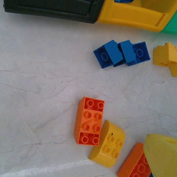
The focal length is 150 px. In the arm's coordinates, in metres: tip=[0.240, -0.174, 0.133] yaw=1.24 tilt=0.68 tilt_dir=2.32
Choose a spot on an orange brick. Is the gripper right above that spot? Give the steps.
Orange brick: at (90, 121)
Spot straight below the gripper: (37, 123)
Error right in the image ≈ 0.068 m
Error up in the image ≈ 0.002 m
Image right, in the arm's axes = (cos(yaw), sin(yaw)) = (cos(1.24), sin(1.24)) = (0.325, 0.946)
Image up, in the arm's axes = (-sin(yaw), cos(yaw)) = (-0.946, 0.325)
Move = error right · image right + error up · image up = 0.068 · (0.325, 0.946) + 0.002 · (-0.946, 0.325) = (0.020, 0.065) m
Goal = tip + move = (0.240, -0.174) + (0.020, 0.065) = (0.260, -0.109) m
Distance to move = √(0.020² + 0.065²) = 0.068 m
Lined up (within 0.02 m)? 0.068 ≥ 0.02, so no
